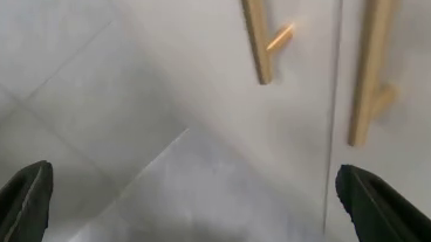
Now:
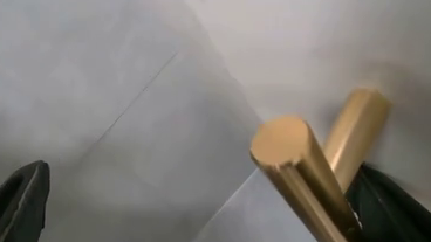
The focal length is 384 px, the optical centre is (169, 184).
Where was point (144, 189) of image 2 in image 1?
[69, 151]
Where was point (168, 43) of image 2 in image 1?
[103, 11]
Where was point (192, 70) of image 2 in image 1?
[125, 40]
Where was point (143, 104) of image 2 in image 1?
[74, 68]
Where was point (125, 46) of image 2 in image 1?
[60, 8]
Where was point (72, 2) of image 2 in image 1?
out of view
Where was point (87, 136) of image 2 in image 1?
[13, 94]
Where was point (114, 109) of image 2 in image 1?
[43, 70]
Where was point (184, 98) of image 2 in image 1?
[115, 66]
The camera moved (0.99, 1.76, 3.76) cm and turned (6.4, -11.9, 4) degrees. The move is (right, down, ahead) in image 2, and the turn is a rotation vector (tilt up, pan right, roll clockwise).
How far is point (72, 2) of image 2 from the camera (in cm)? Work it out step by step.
Same point in image 1: out of view, so can't triangulate
Depth: about 47.3 cm
